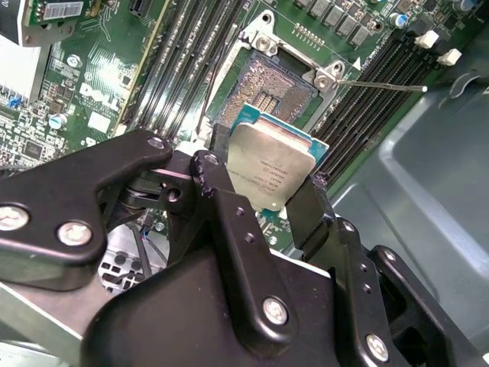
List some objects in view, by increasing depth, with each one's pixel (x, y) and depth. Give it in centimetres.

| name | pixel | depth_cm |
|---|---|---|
| green motherboard | [172, 69] | 19.3 |
| metal CPU socket | [262, 83] | 20.0 |

